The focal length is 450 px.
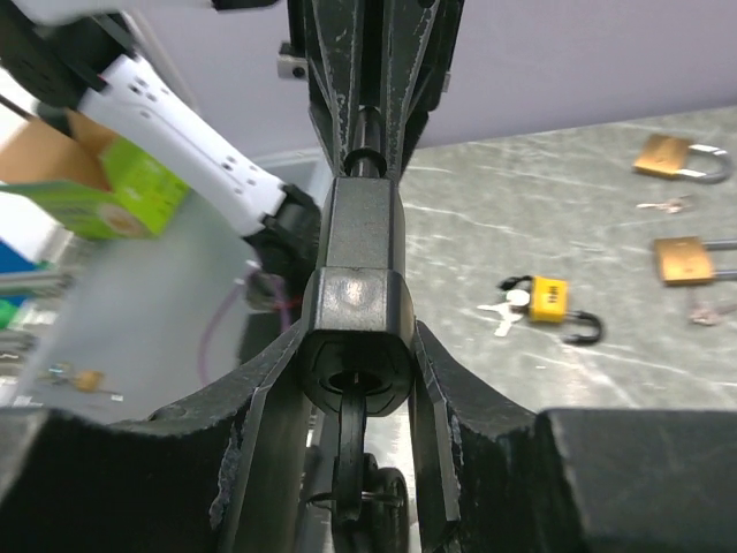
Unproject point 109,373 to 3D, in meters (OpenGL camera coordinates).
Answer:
(-0.375, -0.140, -0.630)

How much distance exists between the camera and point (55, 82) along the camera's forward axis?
379 mm

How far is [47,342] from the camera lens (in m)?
0.706

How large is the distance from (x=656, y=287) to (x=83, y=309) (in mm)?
818

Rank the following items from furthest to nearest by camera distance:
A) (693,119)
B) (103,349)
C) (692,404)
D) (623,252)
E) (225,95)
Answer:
(225,95) → (103,349) → (693,119) → (623,252) → (692,404)

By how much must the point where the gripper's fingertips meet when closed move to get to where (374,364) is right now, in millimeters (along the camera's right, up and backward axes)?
(5, -2, 46)

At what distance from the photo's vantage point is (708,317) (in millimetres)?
453

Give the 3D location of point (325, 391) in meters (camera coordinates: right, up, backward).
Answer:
(-0.013, -0.029, -0.110)

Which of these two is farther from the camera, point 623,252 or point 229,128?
point 229,128

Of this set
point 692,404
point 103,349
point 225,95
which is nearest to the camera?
point 692,404

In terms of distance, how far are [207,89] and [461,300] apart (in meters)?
0.545

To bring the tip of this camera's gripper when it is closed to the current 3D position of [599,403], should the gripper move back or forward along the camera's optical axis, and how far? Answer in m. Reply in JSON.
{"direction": "forward", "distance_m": 0.287}

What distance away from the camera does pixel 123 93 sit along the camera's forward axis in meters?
0.407

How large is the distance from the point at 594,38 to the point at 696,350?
416 millimetres

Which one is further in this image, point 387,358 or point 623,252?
point 623,252

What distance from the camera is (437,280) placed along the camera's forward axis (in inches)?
22.61

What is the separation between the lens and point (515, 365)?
0.481 m

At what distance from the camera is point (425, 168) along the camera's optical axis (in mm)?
703

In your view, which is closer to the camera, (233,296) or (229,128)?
(233,296)

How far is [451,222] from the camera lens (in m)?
0.623

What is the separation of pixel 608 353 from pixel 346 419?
0.441 metres

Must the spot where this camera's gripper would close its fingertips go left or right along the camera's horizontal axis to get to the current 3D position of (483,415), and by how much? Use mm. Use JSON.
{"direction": "right", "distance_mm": 23}

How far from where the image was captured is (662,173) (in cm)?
56.3

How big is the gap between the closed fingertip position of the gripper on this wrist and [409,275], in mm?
444

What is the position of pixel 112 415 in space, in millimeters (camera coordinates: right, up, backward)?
(-345, -184, -585)

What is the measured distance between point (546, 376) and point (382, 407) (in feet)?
1.311

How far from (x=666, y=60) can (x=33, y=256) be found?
2.141 metres
